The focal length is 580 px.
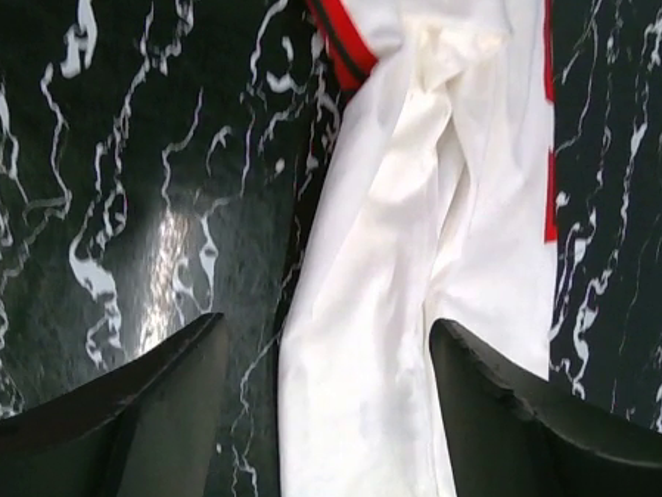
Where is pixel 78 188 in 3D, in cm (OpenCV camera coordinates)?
(-13.0, -3.1, 29.8)

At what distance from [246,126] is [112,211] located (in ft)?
0.291

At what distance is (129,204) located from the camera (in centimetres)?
31.0

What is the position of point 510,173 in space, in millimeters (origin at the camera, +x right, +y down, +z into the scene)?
(128, -53, 408)

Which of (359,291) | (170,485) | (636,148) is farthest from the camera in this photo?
(636,148)

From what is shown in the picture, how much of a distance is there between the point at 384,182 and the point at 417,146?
0.033m

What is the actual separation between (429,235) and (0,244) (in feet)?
0.826

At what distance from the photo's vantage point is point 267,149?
0.340 metres

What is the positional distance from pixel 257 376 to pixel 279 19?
0.213 meters

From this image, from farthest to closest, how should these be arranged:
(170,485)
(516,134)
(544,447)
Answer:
1. (516,134)
2. (170,485)
3. (544,447)

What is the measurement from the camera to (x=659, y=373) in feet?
1.766

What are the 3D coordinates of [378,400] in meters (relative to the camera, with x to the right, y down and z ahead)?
(0.032, 0.104, 0.390)

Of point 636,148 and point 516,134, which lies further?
point 636,148

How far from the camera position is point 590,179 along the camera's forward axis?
0.463 metres

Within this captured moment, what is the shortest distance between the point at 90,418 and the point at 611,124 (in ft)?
1.581

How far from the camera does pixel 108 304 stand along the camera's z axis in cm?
31.1

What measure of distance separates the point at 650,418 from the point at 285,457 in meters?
0.383

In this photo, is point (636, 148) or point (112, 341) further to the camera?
point (636, 148)

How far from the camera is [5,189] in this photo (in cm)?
28.3

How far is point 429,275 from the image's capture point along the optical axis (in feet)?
1.287

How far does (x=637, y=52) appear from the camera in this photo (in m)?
0.469

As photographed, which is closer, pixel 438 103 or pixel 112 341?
pixel 112 341

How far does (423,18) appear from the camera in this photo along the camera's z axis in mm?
337
